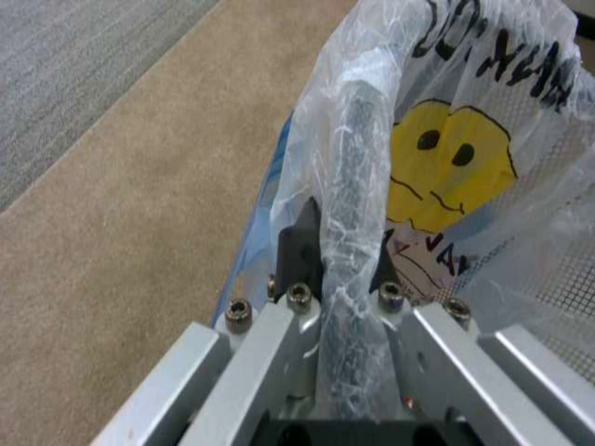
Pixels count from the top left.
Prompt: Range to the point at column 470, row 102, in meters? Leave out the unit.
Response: 0.164

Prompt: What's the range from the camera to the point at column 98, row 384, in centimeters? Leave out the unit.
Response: 37.4

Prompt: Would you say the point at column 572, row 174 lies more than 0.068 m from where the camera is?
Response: Yep

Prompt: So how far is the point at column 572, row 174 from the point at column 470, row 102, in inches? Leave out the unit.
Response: 2.5

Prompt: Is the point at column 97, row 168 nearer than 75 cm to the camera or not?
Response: Yep

